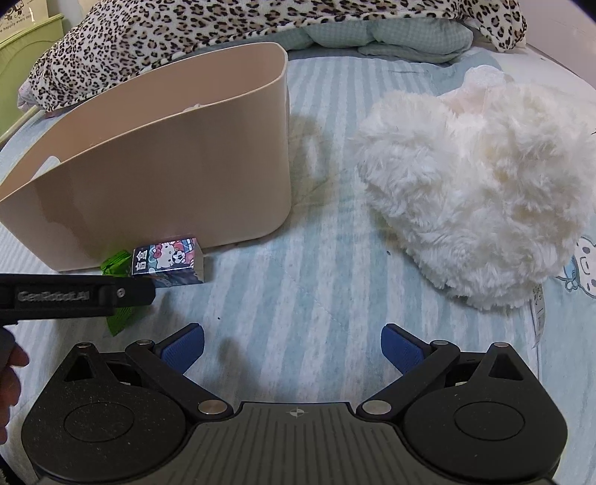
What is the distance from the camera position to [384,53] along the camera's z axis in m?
0.478

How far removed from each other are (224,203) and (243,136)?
0.160 feet

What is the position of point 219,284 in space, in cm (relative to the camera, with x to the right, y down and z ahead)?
(-5.4, 1.6, 19.4)

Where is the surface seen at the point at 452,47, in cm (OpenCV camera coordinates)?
(35.1, -48.3, 40.9)

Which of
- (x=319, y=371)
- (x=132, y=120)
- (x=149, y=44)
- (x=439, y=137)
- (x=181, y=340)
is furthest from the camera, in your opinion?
(x=149, y=44)

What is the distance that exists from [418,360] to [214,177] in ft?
0.455

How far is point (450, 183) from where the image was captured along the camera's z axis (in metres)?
0.128

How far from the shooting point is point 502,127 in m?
0.098

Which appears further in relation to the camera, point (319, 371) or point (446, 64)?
point (446, 64)

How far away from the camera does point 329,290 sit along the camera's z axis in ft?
0.599

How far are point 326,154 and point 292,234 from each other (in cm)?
10.7

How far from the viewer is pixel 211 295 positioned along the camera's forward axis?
0.190 metres

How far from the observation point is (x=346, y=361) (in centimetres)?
15.6

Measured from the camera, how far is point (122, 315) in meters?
0.174

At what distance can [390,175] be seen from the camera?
5.45 inches

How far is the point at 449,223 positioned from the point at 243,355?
0.467ft

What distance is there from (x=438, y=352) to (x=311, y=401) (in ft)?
0.291

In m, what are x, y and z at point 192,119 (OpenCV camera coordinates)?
(-0.050, -0.069, 0.116)

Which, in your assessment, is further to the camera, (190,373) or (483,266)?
(190,373)

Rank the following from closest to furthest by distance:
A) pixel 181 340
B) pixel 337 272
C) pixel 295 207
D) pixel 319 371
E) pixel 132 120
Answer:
pixel 181 340, pixel 319 371, pixel 337 272, pixel 295 207, pixel 132 120

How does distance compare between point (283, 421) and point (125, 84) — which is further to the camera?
point (125, 84)

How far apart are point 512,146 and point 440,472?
133 mm

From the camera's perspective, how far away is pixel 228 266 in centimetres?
20.2
